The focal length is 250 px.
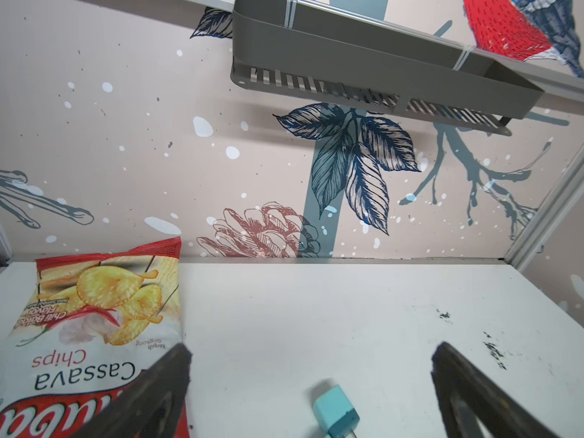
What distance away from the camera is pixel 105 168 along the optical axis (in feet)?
1.444

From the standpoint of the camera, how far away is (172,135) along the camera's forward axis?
42.8cm

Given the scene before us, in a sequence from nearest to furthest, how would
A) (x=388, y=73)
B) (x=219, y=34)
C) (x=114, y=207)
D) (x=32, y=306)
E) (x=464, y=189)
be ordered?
1. (x=388, y=73)
2. (x=32, y=306)
3. (x=219, y=34)
4. (x=114, y=207)
5. (x=464, y=189)

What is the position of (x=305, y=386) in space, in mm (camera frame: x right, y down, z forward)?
(20, 217, 346)

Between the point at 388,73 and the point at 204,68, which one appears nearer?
the point at 388,73

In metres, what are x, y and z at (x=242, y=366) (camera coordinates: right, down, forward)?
(-0.068, 0.195, 0.359)

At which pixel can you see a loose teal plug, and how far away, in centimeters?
[334,411], 30.2 centimeters

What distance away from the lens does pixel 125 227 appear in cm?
49.8

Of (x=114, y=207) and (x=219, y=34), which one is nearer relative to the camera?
(x=219, y=34)

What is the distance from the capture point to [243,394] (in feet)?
1.088

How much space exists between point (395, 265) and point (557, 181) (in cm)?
46.6

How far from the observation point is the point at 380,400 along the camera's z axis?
0.342 metres

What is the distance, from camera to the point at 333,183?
51.5cm

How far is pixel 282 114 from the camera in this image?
43.5 cm

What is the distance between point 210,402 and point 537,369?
1.772ft

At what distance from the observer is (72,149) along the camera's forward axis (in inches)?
16.48

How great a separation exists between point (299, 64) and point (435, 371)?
0.262 m

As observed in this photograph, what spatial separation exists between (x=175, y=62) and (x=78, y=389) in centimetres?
40.0
